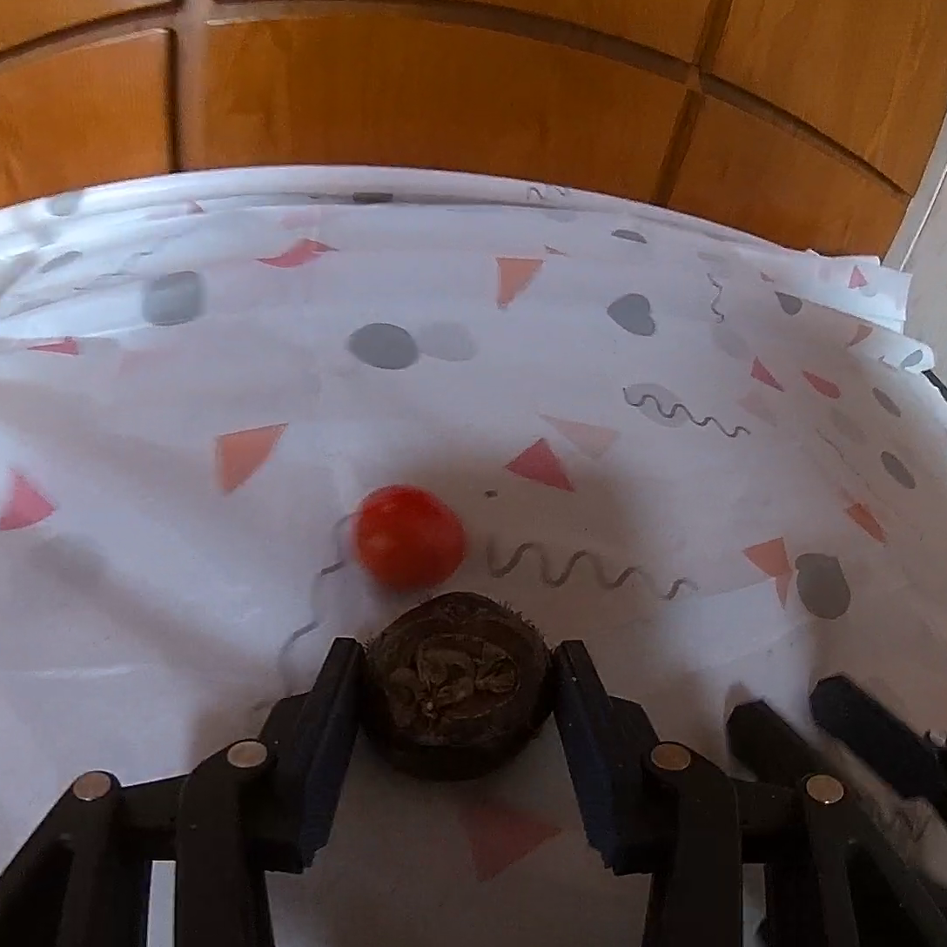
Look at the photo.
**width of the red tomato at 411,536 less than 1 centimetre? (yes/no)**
no

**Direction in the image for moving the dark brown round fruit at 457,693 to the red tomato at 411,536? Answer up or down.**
up

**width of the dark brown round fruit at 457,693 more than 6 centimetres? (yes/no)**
no

